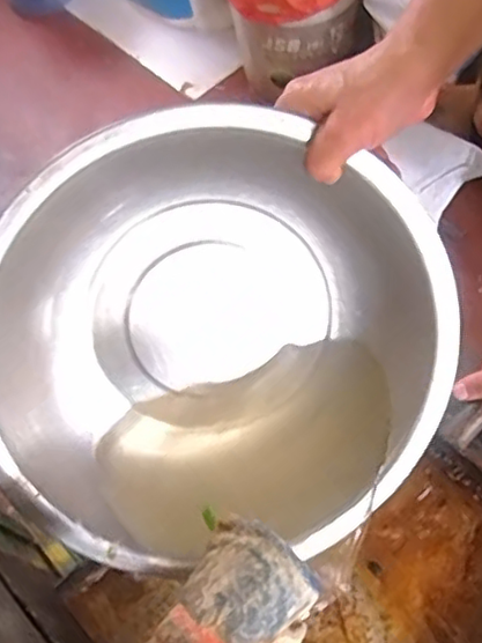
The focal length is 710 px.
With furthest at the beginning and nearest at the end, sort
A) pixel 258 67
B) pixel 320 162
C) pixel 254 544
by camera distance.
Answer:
pixel 258 67 > pixel 320 162 > pixel 254 544

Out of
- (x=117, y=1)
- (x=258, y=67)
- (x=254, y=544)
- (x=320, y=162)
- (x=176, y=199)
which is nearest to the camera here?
(x=254, y=544)

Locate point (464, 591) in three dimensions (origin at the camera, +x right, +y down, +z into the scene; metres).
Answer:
(0.183, 0.221, 0.583)

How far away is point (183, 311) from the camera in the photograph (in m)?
0.584

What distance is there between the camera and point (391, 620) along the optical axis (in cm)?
58.3

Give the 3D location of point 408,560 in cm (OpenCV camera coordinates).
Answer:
(14.1, 20.1, 60.1)

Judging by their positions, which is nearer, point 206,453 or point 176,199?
point 176,199

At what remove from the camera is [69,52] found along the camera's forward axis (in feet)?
7.132

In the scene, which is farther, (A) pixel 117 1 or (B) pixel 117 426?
(A) pixel 117 1

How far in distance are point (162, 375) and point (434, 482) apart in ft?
0.833

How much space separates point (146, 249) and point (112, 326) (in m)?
0.067

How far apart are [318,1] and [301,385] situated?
1.050m

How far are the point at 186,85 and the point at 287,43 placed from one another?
0.378 m

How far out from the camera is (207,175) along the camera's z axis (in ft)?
1.764

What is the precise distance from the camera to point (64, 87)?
1990mm

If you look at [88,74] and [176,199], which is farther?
[88,74]

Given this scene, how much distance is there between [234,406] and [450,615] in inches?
9.57

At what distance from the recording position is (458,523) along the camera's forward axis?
60.6 cm

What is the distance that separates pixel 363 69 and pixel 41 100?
5.587 feet

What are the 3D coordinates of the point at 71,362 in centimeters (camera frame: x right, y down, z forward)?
(-13.1, 3.1, 56.6)

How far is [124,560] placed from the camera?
21.33 inches

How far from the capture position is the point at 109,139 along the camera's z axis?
0.452 metres

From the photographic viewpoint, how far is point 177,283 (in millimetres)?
577
